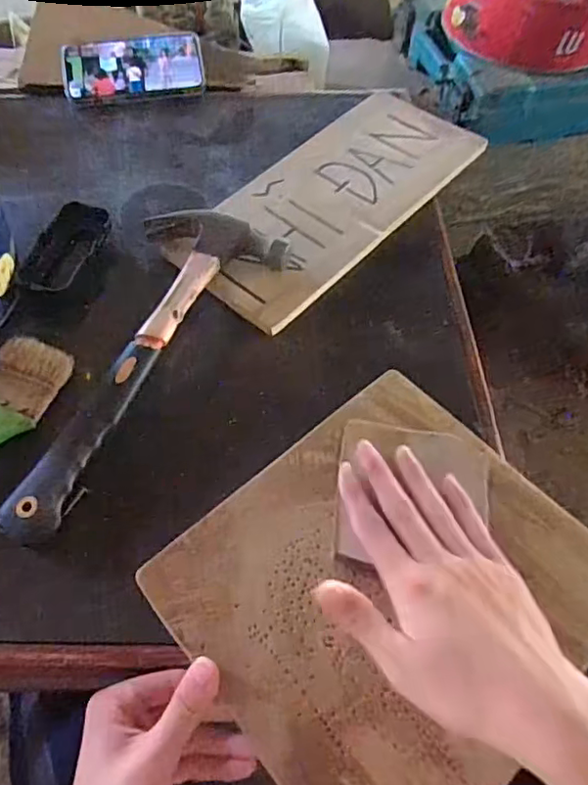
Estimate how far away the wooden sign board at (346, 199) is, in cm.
59.2
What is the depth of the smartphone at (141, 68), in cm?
69.7
